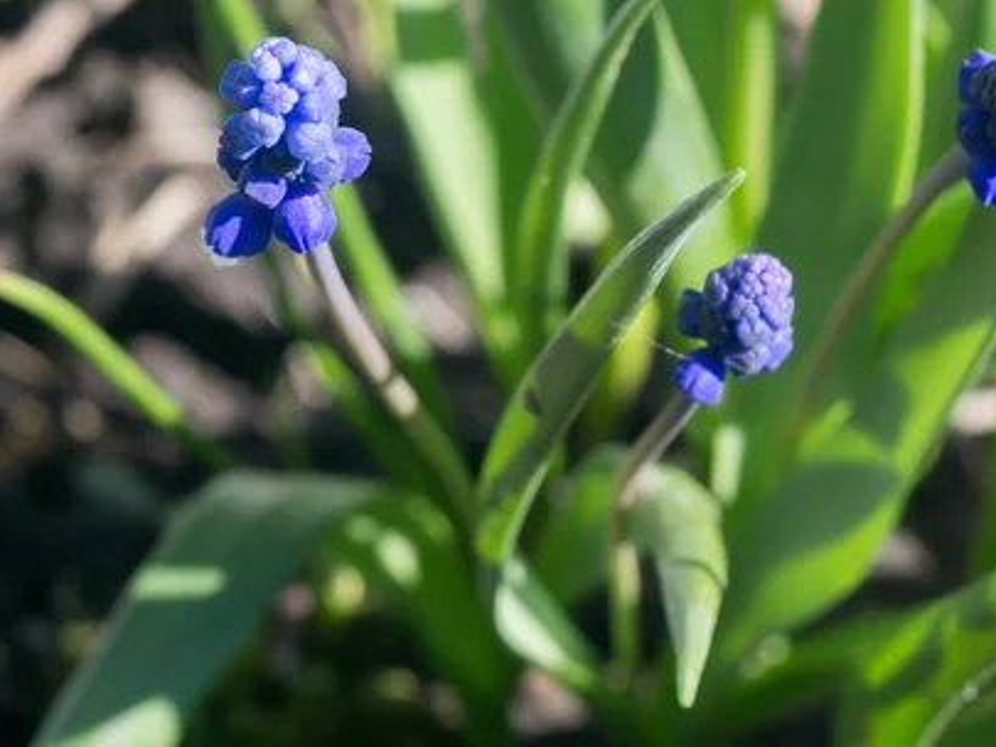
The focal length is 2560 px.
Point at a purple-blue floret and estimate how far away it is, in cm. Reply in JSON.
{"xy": [281, 151], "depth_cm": 26.7}
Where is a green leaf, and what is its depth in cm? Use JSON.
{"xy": [916, 377], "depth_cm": 33.1}
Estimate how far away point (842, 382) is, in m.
0.354
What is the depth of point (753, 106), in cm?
40.2
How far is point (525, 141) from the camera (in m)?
0.401
